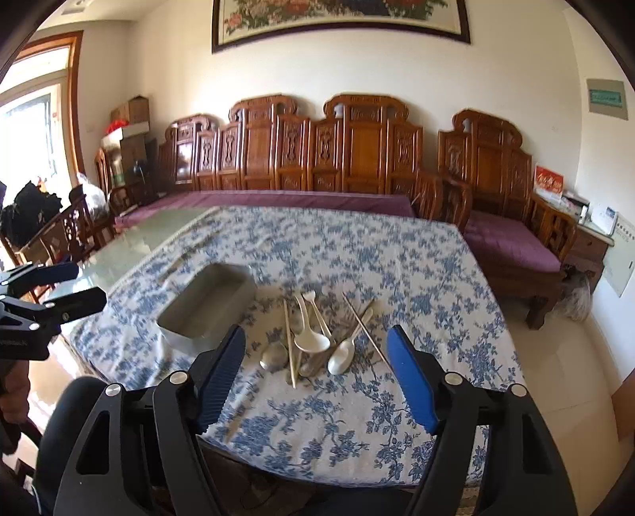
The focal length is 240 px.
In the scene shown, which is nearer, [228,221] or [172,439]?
[172,439]

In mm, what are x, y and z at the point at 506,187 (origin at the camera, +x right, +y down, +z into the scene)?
(1206, -508, 1139)

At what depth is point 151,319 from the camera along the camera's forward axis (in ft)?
1.403

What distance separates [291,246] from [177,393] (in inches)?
24.08

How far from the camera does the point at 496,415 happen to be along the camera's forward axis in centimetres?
5.7

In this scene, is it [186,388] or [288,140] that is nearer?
[186,388]

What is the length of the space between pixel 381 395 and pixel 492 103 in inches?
68.38

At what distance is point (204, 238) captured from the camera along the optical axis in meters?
0.725

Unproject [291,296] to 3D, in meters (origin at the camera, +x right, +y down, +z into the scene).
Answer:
(-0.049, 0.059, 0.497)

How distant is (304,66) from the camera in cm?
119.4

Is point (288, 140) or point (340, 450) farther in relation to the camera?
point (288, 140)

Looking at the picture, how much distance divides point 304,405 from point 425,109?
160.6cm

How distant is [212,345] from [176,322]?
0.384ft

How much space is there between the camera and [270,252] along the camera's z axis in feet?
2.106

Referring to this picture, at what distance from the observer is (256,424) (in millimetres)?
273

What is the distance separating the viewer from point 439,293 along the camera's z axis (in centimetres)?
48.6

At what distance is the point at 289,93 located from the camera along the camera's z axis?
1319mm

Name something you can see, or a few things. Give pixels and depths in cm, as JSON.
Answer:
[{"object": "utensils", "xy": [318, 337], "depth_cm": 40.2}, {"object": "blue-flowered tablecloth", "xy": [417, 278], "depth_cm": 53.6}]
